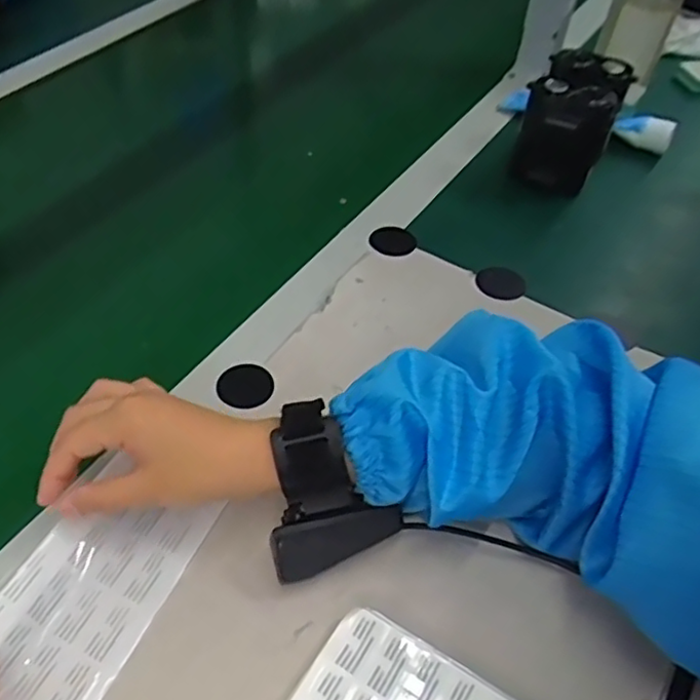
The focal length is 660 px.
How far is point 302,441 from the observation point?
1.067 feet

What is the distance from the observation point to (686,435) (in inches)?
12.03

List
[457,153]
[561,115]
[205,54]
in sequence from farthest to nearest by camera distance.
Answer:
[205,54]
[457,153]
[561,115]

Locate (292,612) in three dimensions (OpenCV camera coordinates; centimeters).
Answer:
(-3.0, 13.6, 33.4)

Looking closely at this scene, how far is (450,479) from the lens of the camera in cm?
33.3

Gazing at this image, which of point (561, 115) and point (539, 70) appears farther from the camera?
point (539, 70)

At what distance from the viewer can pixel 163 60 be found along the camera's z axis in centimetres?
108.9

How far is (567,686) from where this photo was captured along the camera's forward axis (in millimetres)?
325

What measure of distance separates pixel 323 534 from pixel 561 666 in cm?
13.7

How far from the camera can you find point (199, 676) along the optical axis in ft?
1.033

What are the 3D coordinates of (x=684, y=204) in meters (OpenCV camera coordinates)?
(0.307, -0.132, 0.644)

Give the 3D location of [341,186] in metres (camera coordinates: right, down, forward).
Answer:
(-0.020, -0.328, 1.362)

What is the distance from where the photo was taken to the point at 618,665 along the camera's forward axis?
33.9 cm

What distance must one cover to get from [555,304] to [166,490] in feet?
1.070

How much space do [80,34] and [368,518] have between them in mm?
847

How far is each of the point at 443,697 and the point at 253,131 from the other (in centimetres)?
113.8

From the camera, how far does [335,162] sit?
1.324 m

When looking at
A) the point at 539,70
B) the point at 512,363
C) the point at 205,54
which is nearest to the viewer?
the point at 512,363

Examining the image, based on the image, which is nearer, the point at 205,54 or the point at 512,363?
the point at 512,363

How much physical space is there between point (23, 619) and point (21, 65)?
0.788 meters

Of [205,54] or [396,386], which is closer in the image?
[396,386]

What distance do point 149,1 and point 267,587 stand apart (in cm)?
87.9

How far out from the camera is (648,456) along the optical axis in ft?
1.020
